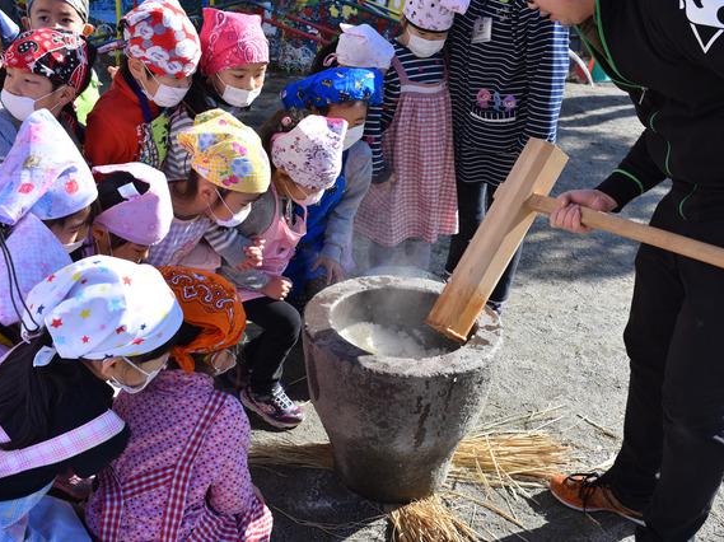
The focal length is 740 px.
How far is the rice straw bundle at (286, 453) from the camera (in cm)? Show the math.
Edge pixels: (249, 453), (332, 457)
Real span: about 33.3 cm
Apparent span = sqrt((332 - 249)^2 + (457 - 453)^2) = 83 px
Depth = focal length * real span / apparent span = 740 * 33.3 / 83 = 296.9 cm
